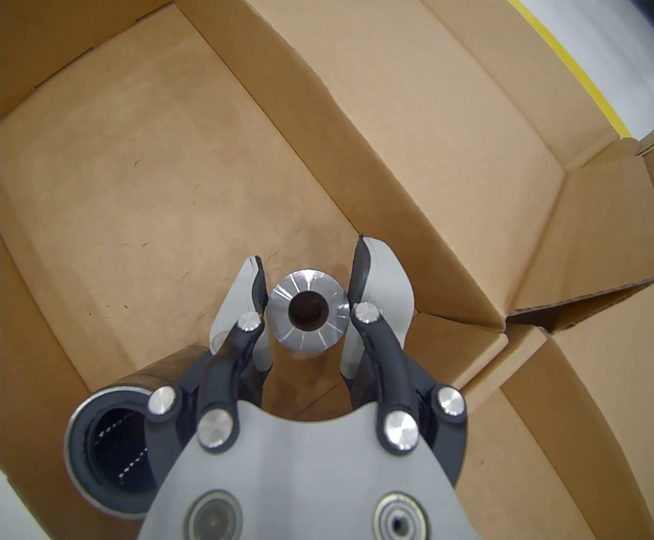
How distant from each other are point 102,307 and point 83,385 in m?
0.05

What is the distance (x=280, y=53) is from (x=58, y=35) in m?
0.17

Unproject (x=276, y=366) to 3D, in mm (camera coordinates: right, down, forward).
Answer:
(-23, 65, 150)

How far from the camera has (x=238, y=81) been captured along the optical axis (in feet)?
0.55

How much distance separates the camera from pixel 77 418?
82 millimetres

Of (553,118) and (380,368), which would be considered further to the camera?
(553,118)

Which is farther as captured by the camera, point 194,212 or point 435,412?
point 194,212

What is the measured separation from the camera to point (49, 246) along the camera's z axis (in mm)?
152

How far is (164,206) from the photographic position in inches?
6.22

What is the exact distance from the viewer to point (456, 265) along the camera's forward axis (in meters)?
0.11

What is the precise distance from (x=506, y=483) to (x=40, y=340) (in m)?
0.31

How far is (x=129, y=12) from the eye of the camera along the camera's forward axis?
16.5cm

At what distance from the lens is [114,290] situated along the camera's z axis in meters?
0.15

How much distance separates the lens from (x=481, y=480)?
0.490 feet

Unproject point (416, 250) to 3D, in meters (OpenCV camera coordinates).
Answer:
(0.053, -0.005, 0.124)

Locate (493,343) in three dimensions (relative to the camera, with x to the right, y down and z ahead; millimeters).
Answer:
(72, 33, 92)

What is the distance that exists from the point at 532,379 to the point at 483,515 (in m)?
0.11

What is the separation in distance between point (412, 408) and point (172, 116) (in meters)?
0.21

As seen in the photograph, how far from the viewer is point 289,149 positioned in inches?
6.51

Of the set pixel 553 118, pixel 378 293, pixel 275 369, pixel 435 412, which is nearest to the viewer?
pixel 435 412

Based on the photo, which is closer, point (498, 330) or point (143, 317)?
point (498, 330)

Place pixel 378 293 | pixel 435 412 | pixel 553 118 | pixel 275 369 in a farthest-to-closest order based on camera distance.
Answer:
pixel 553 118 → pixel 275 369 → pixel 378 293 → pixel 435 412

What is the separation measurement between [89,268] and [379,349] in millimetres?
181
